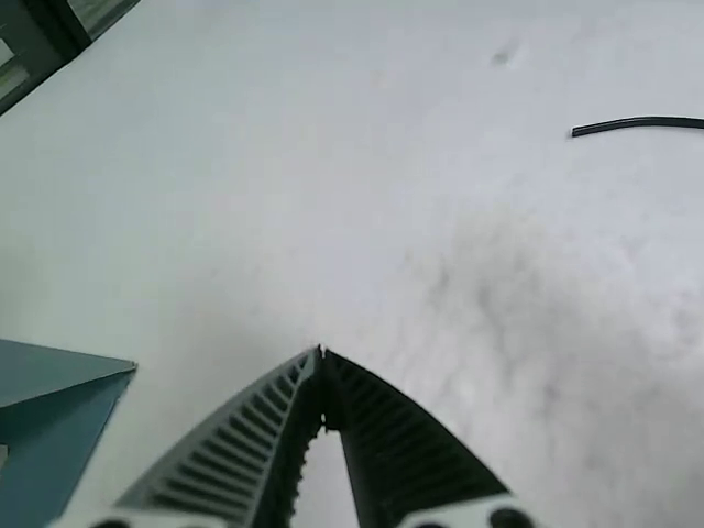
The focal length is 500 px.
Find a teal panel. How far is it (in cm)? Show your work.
Position in the image: (54, 408)
Opposite edges: (68, 351), (68, 503)
Apparent size = 503 - 351 = 152 px
Real size ≈ 6.2 cm
Depth = focal length * real size / apparent size = 500 * 6.2 / 152 = 20.4 cm
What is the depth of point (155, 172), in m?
0.27
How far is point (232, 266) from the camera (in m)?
0.23
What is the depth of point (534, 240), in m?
0.22
